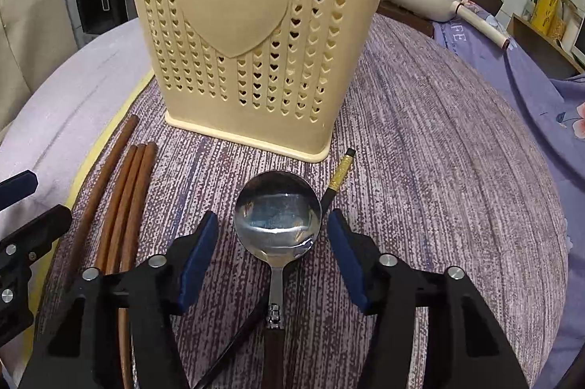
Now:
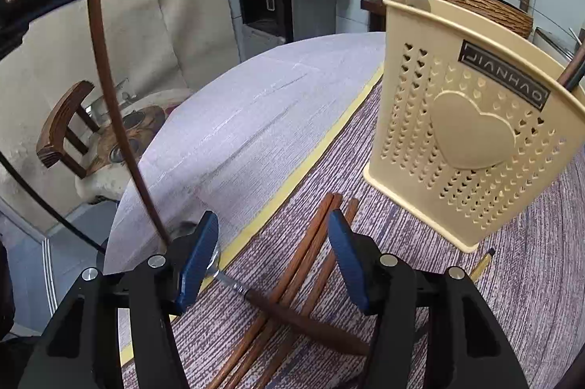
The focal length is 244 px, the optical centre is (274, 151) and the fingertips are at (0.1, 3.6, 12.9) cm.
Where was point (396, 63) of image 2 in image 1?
out of view
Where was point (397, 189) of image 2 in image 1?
[200, 118]
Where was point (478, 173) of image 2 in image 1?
[264, 51]
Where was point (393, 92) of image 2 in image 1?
[144, 8]
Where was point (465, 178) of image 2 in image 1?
[253, 65]
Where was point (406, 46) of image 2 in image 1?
out of view
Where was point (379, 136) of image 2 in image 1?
[156, 66]
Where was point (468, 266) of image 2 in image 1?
[324, 176]
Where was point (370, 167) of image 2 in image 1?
[167, 107]
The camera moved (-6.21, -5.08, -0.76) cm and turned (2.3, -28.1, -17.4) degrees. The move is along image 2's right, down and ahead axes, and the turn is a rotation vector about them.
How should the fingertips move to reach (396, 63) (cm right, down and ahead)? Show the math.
Same point in image 1: out of view, so can't triangulate
Depth by eye ≈ 12.0 cm
Right of the camera ≈ 7.0 cm
Down from the camera ≈ -5.1 cm
From the fingertips = (right, down, depth) − fingertips = (7.0, -5.1, 12.0) − (0.1, 3.6, 12.9) = (6.9, -8.7, -0.9) cm
Between the fingers? no
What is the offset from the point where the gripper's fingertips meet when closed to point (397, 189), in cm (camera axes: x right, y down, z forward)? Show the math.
Same point in image 1: (200, 118)
Lens distortion: too large to triangulate
Depth by eye ≈ 18.3 cm
Right of the camera ≈ 10.2 cm
Down from the camera ≈ 3.1 cm
From the fingertips = (right, down, depth) − fingertips = (10.2, 3.1, 18.3) − (0.1, 3.6, 12.9) = (10.1, -0.5, 5.4) cm
Between the fingers? no
